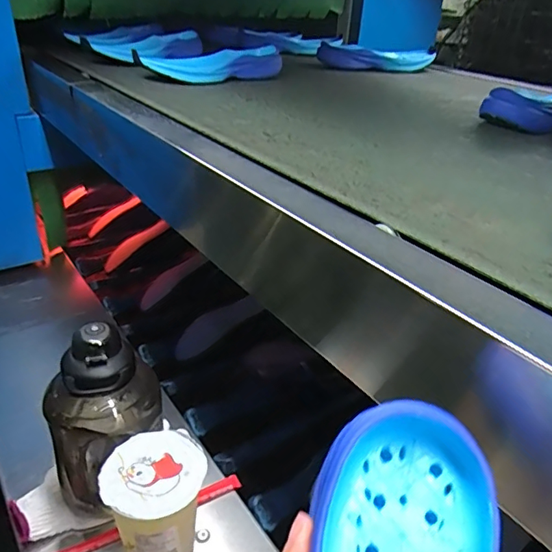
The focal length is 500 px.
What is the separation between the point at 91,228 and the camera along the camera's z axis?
113.9 centimetres

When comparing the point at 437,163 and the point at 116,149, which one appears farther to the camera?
the point at 116,149

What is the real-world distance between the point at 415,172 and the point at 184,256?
648 millimetres

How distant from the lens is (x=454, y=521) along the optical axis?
224mm

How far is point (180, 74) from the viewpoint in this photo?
0.73m

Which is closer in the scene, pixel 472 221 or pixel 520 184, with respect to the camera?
pixel 472 221

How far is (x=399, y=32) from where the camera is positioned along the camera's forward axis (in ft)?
4.26

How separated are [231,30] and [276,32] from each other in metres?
0.14

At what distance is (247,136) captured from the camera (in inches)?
20.82

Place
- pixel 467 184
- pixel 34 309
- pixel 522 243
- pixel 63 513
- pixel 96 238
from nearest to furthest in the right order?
pixel 522 243
pixel 467 184
pixel 63 513
pixel 34 309
pixel 96 238

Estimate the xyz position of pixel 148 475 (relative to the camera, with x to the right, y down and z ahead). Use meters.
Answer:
(-0.111, 0.174, 0.432)

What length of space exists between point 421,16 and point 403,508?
1.38 m

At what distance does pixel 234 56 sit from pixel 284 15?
1.440 feet

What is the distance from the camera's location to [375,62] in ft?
3.23

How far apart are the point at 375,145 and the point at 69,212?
2.861 ft

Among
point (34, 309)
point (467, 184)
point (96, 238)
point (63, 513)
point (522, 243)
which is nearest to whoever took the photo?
point (522, 243)

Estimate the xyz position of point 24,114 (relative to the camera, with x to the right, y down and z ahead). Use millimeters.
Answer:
(-410, -263, 807)

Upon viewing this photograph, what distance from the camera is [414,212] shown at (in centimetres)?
37.8

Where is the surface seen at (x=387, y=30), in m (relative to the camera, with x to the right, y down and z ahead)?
(0.287, -0.633, 1.275)

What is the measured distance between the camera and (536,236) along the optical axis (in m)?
0.36

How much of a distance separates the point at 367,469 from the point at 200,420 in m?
0.56

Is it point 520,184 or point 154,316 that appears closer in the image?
point 520,184

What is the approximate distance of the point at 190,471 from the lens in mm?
436
